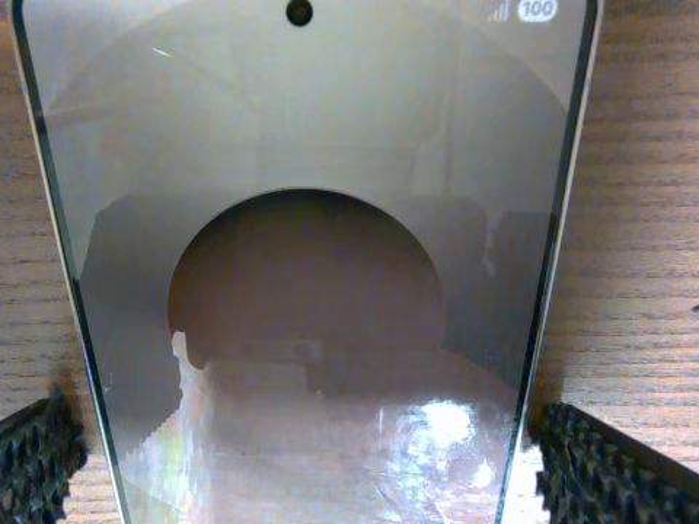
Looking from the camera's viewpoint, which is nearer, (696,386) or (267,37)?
(267,37)

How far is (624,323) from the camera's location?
93 mm

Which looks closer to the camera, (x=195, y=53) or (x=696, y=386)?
(x=195, y=53)

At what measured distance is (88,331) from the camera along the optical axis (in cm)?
8.3

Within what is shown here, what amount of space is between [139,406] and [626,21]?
0.348 ft

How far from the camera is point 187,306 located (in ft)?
0.270

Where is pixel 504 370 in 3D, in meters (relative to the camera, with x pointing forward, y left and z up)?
(0.091, -0.029, -0.021)

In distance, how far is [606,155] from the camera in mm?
81

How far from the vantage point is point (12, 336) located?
0.086m

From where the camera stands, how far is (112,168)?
7.3cm

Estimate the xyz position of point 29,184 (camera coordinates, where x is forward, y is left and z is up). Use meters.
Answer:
(0.076, 0.054, 0.013)

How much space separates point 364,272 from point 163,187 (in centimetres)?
3.6

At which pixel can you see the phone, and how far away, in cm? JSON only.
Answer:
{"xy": [307, 291], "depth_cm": 8.3}

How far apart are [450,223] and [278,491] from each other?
6.6cm

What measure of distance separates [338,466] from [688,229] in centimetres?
7.9

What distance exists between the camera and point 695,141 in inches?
3.19

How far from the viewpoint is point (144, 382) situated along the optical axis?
88 mm
